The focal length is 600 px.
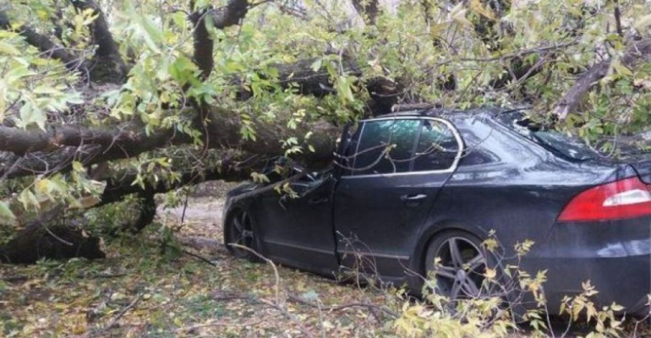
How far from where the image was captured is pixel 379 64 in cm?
491

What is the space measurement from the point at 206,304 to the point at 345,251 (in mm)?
1293

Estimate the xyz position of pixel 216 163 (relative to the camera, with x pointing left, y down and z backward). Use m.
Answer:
(1.06, -0.05, -5.83)

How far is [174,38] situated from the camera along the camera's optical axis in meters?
3.17

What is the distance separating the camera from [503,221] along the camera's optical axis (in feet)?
12.7

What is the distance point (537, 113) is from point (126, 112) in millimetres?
2754

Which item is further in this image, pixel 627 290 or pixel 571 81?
pixel 571 81

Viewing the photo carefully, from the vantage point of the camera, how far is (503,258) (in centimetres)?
377

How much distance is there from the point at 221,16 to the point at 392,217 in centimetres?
228

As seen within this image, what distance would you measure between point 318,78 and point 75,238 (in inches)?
120

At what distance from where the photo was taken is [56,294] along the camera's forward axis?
4895 millimetres

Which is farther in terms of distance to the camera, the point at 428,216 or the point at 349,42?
the point at 349,42

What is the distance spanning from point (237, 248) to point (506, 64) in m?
3.70

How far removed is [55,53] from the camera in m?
4.79

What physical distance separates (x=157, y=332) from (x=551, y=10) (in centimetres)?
321

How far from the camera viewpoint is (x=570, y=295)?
11.9 feet

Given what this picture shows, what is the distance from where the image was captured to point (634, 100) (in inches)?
171

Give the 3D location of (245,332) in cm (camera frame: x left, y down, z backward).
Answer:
(50, 102, -374)

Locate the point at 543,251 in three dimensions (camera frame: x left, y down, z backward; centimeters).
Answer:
(-134, 51, -369)

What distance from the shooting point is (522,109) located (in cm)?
450

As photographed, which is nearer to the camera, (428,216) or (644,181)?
(644,181)

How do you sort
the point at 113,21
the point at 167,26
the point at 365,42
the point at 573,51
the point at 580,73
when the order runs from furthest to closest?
the point at 365,42, the point at 580,73, the point at 573,51, the point at 167,26, the point at 113,21

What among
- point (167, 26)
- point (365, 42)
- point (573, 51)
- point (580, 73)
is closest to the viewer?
point (167, 26)
